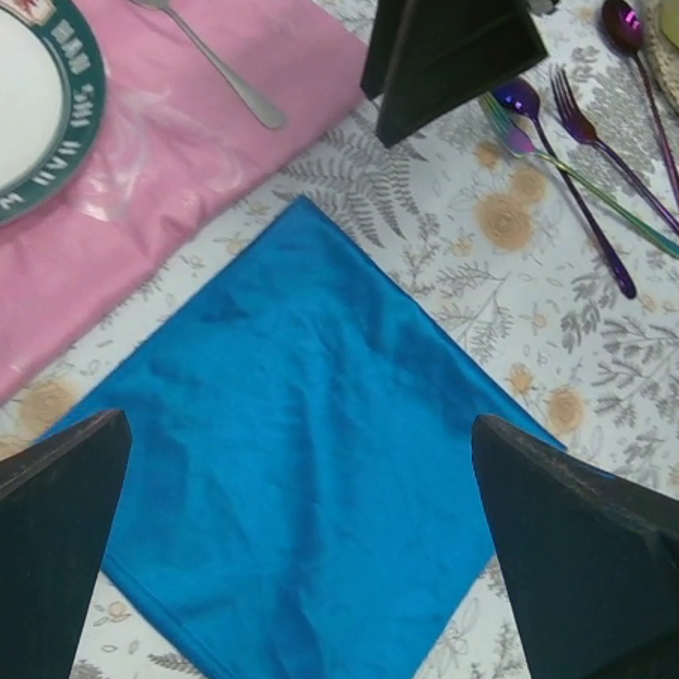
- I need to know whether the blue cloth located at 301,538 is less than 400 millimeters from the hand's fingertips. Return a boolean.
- true
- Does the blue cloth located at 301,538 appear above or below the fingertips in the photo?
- below
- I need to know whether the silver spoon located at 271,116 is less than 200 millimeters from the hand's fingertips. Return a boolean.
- false
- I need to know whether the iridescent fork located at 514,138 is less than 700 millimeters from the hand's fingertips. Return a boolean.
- true
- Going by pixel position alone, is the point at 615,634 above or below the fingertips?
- below
